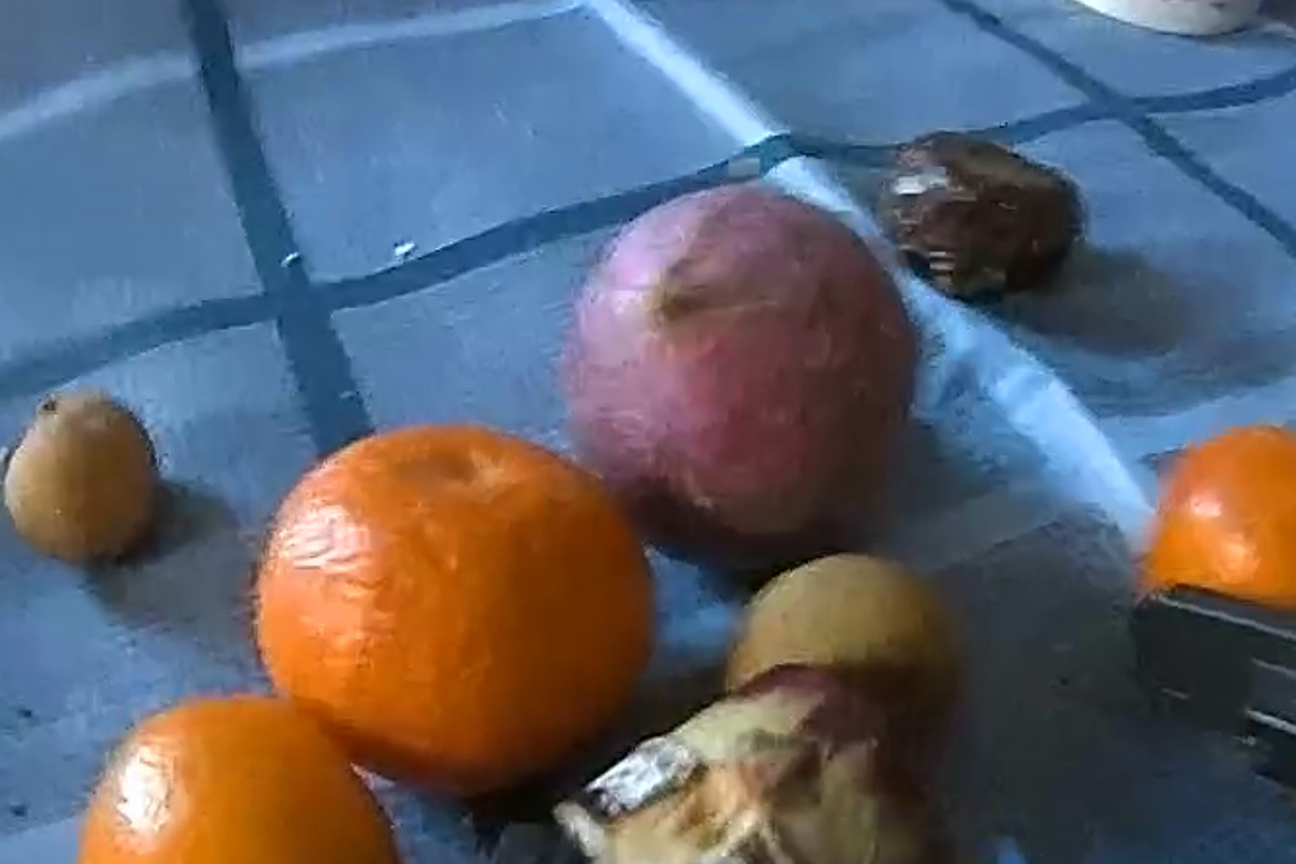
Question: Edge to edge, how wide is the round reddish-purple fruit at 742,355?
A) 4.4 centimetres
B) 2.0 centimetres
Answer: A)

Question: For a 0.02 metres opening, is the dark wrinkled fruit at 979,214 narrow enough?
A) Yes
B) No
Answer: B)

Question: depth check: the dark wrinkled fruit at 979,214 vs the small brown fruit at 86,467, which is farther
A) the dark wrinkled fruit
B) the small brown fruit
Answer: A)

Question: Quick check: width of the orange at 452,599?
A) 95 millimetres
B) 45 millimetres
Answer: B)

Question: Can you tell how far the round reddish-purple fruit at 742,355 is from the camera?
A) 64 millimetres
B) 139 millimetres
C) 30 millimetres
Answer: B)

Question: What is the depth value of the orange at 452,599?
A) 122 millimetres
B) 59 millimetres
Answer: A)

